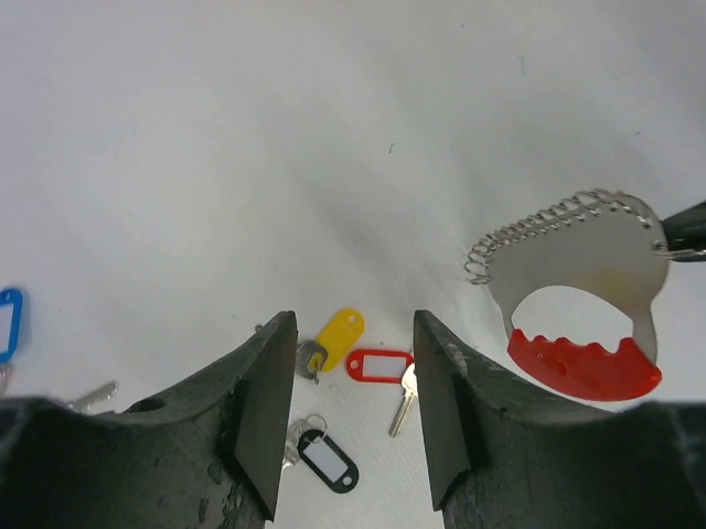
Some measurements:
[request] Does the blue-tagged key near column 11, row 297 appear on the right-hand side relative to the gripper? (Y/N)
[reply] N
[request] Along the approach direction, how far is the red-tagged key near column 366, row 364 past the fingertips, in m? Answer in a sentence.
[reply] Measured along the approach axis, the fingertips are short of the red-tagged key near column 366, row 364 by 0.054 m.
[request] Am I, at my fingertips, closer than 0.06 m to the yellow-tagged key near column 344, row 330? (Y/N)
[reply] N
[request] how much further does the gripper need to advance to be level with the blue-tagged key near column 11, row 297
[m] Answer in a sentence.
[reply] For the fingertips to be even with the blue-tagged key near column 11, row 297, the arm must advance 0.075 m.
